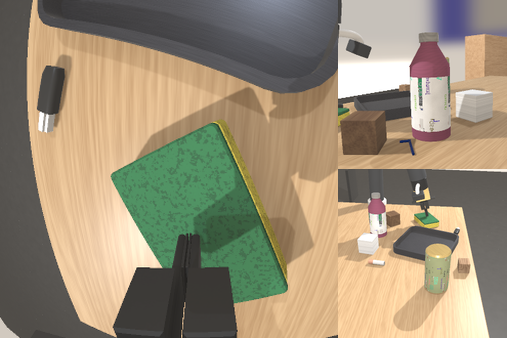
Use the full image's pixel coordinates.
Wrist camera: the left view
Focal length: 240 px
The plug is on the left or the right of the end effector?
Left.
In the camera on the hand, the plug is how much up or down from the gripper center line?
Up 0.086 metres.
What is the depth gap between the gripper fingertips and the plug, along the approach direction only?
Around 0.042 metres.
